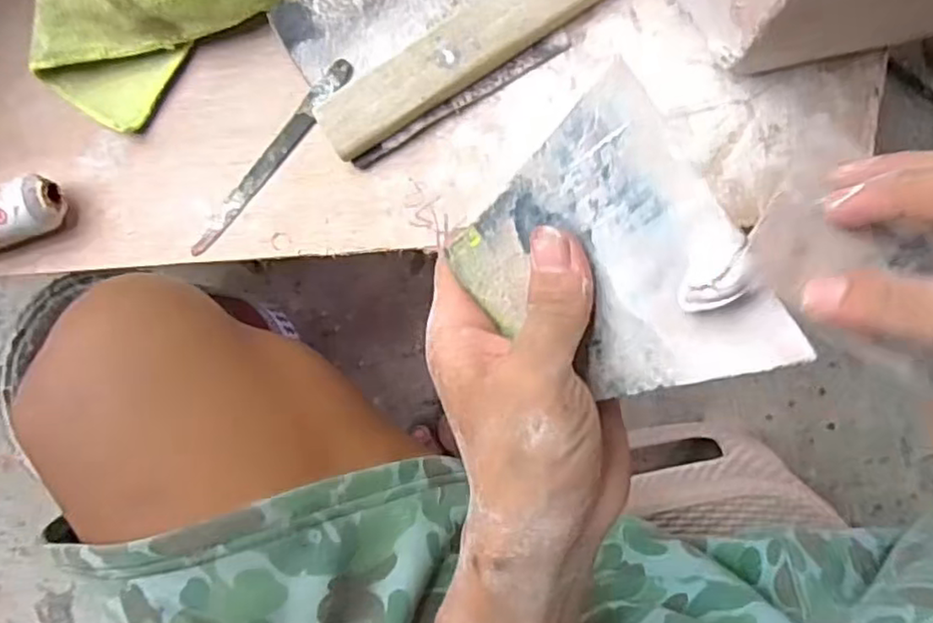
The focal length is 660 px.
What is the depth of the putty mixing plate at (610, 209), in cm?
24.1
